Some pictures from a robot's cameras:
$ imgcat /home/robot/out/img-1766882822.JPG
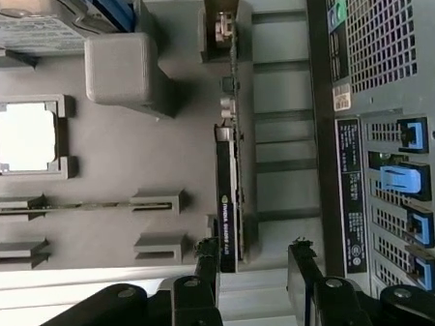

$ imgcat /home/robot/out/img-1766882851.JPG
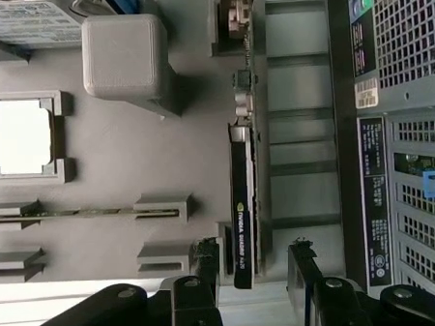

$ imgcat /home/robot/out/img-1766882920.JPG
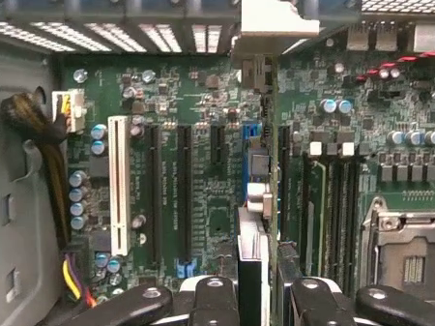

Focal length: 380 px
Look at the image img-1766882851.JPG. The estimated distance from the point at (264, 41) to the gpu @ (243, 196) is one hundred twenty-four millimetres.
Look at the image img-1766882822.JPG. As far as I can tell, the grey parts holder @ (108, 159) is three hundred two millimetres from the camera.
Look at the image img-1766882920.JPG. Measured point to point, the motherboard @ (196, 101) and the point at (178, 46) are forty-seven millimetres apart.
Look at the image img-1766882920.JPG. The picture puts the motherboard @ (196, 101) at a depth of two hundred forty millimetres.
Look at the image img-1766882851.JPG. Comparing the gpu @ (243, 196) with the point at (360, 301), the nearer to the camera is the point at (360, 301).
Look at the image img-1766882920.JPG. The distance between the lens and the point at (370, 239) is two hundred fifty-one millimetres.
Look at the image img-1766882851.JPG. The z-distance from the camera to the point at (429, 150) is two hundred six millimetres.
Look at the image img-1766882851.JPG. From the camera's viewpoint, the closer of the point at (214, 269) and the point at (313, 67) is the point at (214, 269).
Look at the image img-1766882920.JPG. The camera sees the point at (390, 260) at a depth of two hundred fifty-seven millimetres.
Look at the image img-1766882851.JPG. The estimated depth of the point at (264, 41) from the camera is two hundred sixty-six millimetres.
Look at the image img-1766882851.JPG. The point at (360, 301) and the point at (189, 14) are two hundred twenty-seven millimetres apart.
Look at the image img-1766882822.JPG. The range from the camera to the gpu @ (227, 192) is two hundred twenty-eight millimetres.
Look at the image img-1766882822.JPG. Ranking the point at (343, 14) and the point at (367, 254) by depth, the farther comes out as the point at (367, 254).
